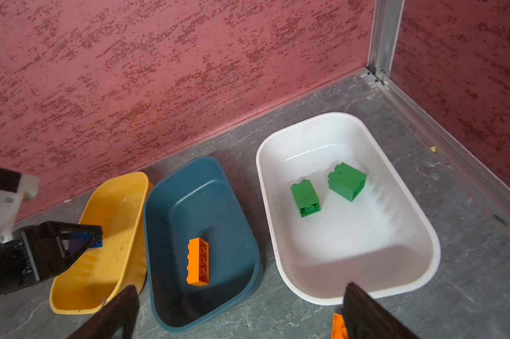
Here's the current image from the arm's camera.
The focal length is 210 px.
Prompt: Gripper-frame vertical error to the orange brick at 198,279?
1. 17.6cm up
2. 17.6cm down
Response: 2

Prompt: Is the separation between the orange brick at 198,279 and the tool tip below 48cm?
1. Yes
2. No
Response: 1

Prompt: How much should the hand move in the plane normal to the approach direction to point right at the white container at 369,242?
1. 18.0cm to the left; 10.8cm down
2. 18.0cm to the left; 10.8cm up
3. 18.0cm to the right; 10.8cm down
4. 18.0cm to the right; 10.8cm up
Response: 3

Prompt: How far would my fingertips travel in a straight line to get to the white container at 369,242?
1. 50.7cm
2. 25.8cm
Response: 2

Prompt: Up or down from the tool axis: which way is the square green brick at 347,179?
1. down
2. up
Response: 1

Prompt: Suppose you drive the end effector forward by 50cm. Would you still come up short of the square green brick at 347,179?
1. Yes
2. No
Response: 2

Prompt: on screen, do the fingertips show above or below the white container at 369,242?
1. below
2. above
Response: 1

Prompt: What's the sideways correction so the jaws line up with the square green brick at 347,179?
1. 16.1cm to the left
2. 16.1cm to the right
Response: 2

